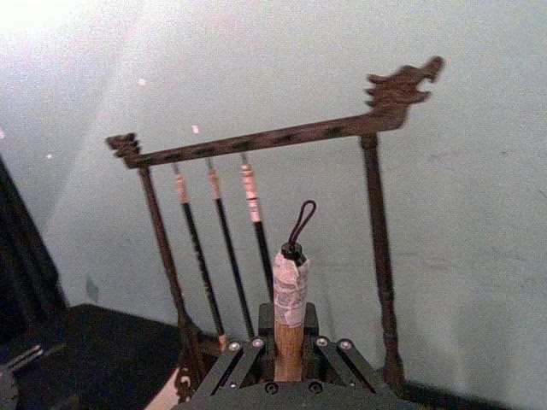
Input: Estimate the camera's range to point (308, 72).
1. 20.6 centimetres
2. 36.4 centimetres
Output: 2. 36.4 centimetres
Input: For my depth test, please say which of point (266, 17) and point (515, 23) is the farther object.
1. point (515, 23)
2. point (266, 17)
Output: 2. point (266, 17)
Input: Measure how much further back point (108, 214) is relative to point (332, 336).
1. 19.7 centimetres
2. 13.9 centimetres
Output: 1. 19.7 centimetres
Input: How far is point (266, 17) located from point (108, 214)?
1. 100.7 centimetres
2. 49.5 centimetres
3. 70.6 centimetres
4. 34.8 centimetres
Output: 2. 49.5 centimetres
